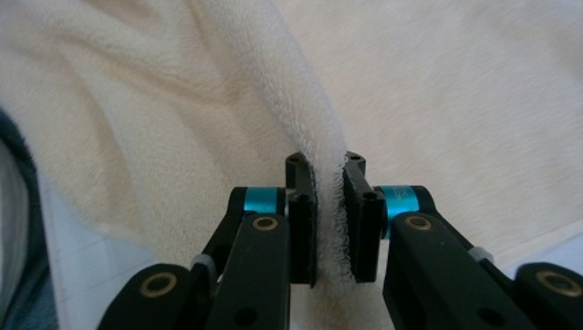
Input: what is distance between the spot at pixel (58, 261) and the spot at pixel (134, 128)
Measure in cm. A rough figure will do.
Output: Roughly 7 centimeters.
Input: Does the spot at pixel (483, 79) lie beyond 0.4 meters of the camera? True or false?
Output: False.
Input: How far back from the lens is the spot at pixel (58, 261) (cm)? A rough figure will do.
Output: Roughly 14 centimeters.
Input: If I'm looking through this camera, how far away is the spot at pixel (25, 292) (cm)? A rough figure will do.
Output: Roughly 21 centimeters.
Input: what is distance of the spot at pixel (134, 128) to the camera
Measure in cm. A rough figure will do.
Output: Roughly 15 centimeters.
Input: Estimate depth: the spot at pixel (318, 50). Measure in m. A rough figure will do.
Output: Roughly 0.19 meters.
